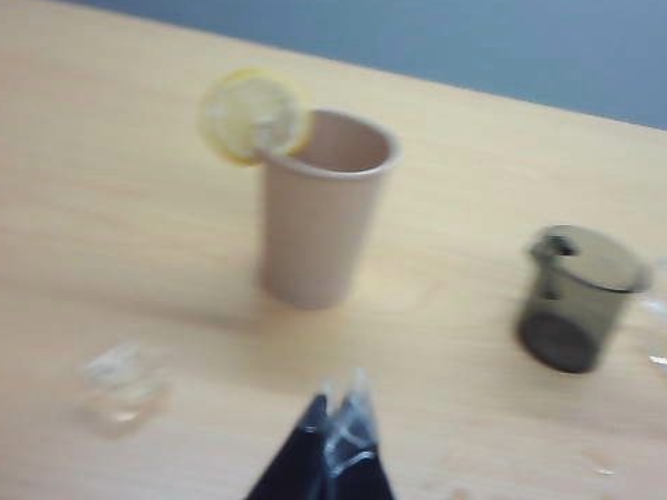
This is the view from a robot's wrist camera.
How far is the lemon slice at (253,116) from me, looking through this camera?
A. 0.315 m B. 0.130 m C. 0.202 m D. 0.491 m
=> A
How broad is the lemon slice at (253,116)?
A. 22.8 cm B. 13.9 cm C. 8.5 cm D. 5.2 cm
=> D
